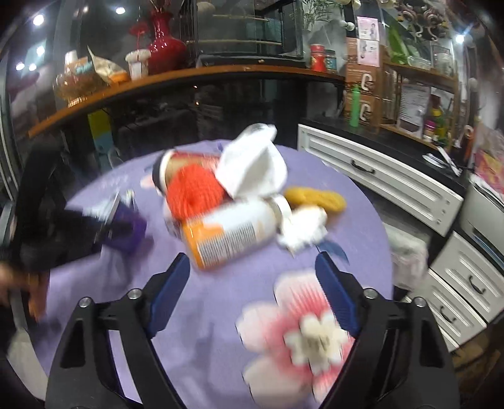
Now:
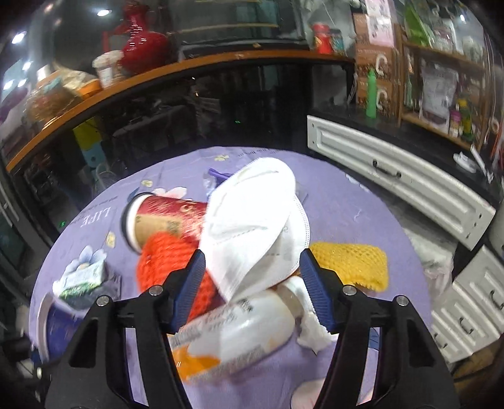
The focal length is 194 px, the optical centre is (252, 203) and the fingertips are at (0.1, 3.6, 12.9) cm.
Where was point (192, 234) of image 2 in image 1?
[210, 168]
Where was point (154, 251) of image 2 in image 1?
[185, 172]
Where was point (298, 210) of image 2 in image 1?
[278, 156]
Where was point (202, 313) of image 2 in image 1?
[214, 205]
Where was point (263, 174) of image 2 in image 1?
[257, 130]
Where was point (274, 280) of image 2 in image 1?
[263, 191]
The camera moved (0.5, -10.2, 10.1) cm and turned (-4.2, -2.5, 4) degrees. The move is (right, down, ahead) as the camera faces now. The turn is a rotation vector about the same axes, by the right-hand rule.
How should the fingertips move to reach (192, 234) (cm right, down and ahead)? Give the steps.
In image 1: (210, 168)
Lens distortion: small
With the camera's turn undone = (210, 168) rotated by (4.2, 2.5, -4) degrees = (215, 156)
Parallax in y = 156 − 234 = -78 px
Pixels from centre = 156 − 203 = -47 px
Depth = (focal length × move down − pixels from centre × move ahead) ÷ parallax = (194 × (-10.2) − (-47) × 10.1) ÷ (-78) = (-1978.8 − (-474.7)) ÷ (-78) = -1504.1 ÷ (-78) = 19.3 cm
Right of the camera ≈ -6.1 cm
Down from the camera ≈ 3.3 cm
From the fingertips = (right, down, depth) − fingertips = (-6.1, 3.3, 19.3) − (0.1, 3.6, 12.9) = (-6.2, -0.3, 6.4) cm
Between the fingers? no
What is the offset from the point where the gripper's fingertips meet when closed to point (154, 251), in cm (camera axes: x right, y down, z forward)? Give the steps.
In image 1: (185, 172)
Lens distortion: too large to triangulate
Depth ≈ 16.0 cm
Right of the camera ≈ -9.1 cm
Down from the camera ≈ 4.5 cm
From the fingertips = (right, down, depth) − fingertips = (-9.1, 4.5, 16.0) − (0.1, 3.6, 12.9) = (-9.2, 0.9, 3.1) cm
Between the fingers? no
